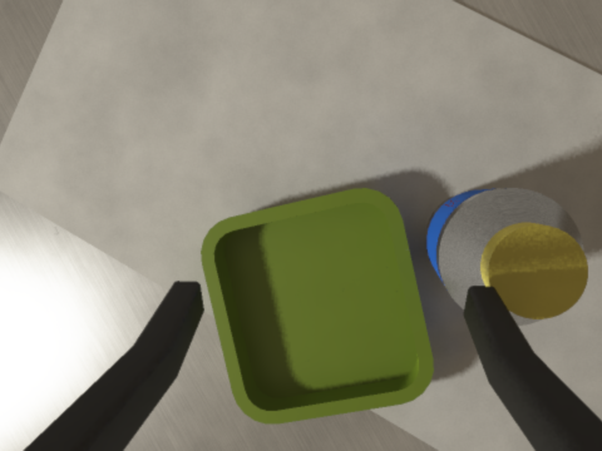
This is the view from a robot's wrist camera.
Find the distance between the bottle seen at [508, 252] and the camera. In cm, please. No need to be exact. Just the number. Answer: 14
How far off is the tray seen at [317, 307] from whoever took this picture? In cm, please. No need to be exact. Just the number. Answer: 27
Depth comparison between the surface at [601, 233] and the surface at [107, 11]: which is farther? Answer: surface at [107, 11]
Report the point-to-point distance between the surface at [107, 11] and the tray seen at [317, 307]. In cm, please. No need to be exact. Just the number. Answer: 22
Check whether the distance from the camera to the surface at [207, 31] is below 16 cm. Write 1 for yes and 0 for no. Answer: 0
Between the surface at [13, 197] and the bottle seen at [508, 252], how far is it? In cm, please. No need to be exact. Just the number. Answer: 30
